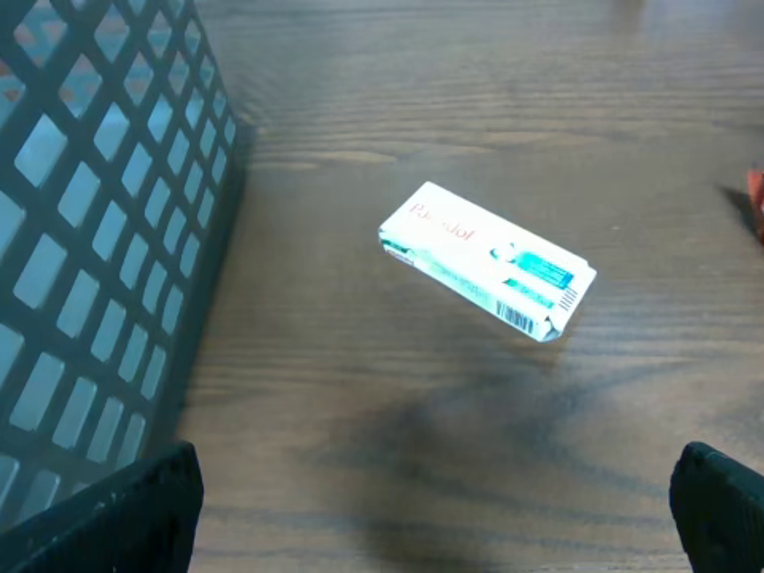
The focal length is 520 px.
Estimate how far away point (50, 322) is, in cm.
18.7
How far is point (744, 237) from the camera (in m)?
0.334
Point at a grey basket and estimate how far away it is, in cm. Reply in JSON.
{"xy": [78, 124], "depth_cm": 20.0}
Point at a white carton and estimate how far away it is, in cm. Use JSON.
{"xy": [521, 277], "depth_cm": 30.0}
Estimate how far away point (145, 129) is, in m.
0.245
